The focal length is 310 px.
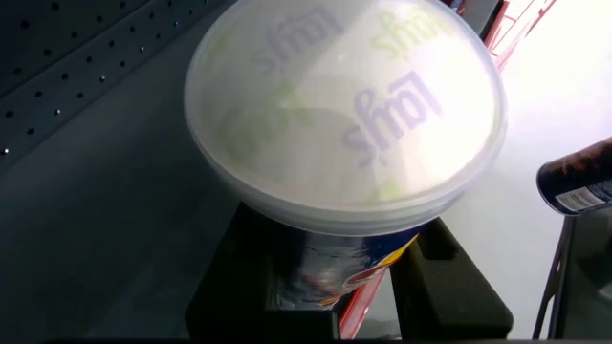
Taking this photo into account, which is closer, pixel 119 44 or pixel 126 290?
pixel 126 290

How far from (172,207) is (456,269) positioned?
230mm

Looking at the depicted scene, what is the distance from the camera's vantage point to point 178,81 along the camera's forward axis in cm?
31.5

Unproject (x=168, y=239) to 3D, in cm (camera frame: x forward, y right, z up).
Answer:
(24.5, -10.7, -4.8)

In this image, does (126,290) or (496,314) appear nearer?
(496,314)

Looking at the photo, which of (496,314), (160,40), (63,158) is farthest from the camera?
(160,40)

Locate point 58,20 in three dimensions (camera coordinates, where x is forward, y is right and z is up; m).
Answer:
(0.247, -0.195, 0.125)

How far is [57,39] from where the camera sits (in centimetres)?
25.1

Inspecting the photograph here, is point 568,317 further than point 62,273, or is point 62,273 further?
point 568,317

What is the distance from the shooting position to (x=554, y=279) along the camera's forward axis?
1.246 ft

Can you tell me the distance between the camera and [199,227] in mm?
250

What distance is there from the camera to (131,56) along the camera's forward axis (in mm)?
312

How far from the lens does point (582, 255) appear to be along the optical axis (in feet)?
1.243

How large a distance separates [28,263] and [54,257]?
1.7 centimetres

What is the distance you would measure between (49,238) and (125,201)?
0.058 meters

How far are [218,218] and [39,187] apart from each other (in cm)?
14.7

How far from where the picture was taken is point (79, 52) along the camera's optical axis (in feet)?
0.880

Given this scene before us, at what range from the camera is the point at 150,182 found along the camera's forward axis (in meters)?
0.264

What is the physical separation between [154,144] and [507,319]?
0.284m

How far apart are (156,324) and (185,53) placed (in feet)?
0.866

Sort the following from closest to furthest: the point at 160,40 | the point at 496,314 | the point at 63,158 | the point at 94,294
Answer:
the point at 496,314 → the point at 94,294 → the point at 63,158 → the point at 160,40

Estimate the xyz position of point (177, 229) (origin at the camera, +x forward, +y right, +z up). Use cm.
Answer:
(24.9, -10.2, -4.1)

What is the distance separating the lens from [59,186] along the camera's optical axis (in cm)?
25.5
